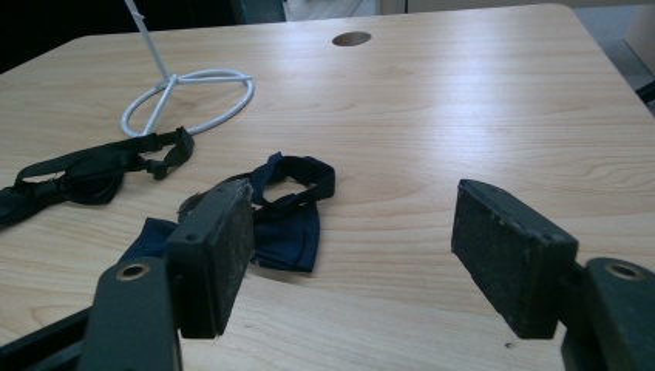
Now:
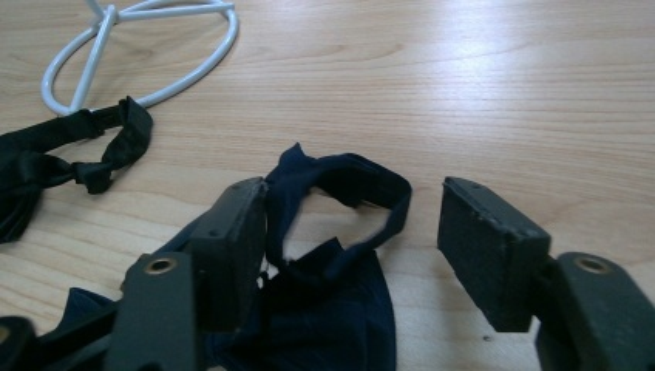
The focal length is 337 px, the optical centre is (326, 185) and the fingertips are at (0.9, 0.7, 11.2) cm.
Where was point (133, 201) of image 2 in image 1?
[180, 184]
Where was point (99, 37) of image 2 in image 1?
[166, 92]
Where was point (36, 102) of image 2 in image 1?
[116, 131]
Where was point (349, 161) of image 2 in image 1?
[306, 160]
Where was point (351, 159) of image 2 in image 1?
[307, 159]
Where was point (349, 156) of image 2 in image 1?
[307, 158]
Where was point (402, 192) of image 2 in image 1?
[327, 173]
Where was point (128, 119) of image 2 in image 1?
[182, 139]
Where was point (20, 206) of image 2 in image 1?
[113, 183]
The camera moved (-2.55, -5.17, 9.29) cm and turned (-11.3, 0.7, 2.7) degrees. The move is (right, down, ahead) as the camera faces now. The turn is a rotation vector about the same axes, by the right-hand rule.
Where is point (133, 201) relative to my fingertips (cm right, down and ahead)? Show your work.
In image 1: (180, 184)
Lens distortion: small
Without the rotation = (180, 184) rotated by (11.3, -0.7, -2.7) degrees = (171, 124)
Parallax in y = 124 − 201 = -77 px
Pixels from centre = 124 − 185 = -61 px
Depth = (focal length × move down − pixels from centre × move ahead) ÷ parallax = (337 × (-5.17) − (-61) × 9.29) ÷ (-77) = (-1742.29 − (-566.69)) ÷ (-77) = -1175.6 ÷ (-77) = 15.3 cm
Right of the camera = (x − centre x) × depth ÷ focal length = (133 − 326) × 15.3 ÷ 337 = -8.8 cm
Down from the camera = (y − centre y) × depth ÷ focal length = (201 − 185) × 15.3 ÷ 337 = 0.7 cm
From the fingertips = (right, down, depth) − fingertips = (-8.8, 0.7, 15.3) − (0.9, 0.7, 11.2) = (-9.7, 0.0, 4.1) cm
Between the fingers? no
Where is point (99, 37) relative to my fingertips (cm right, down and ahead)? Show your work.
In image 1: (166, 92)
Lens distortion: small
Without the rotation = (166, 92) rotated by (11.3, -0.7, -2.7) degrees = (142, 23)
Parallax in x = 142 − 99 = 43 px
Pixels from centre = 142 − 326 = -184 px
Depth = (focal length × move right − pixels from centre × move ahead) ÷ parallax = (337 × (-2.55) − (-184) × 9.29) ÷ 43 = (-859.35 − (-1709.36)) ÷ 43 = 850.01 ÷ 43 = 19.8 cm
Right of the camera ≈ -13.5 cm
Down from the camera ≈ -8.8 cm
From the fingertips = (right, down, depth) − fingertips = (-13.5, -8.8, 19.8) − (0.9, 0.7, 11.2) = (-14.4, -9.5, 8.6) cm
Between the fingers? no
